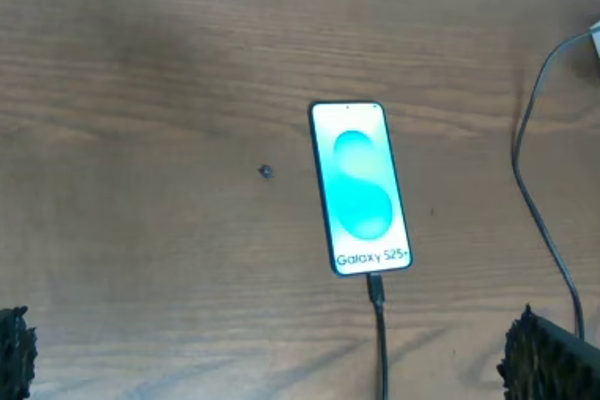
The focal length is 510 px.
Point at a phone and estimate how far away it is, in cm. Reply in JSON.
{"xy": [355, 161], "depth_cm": 47.2}
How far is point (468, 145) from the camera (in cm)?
52.3
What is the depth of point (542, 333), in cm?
8.4
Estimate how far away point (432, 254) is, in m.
0.474
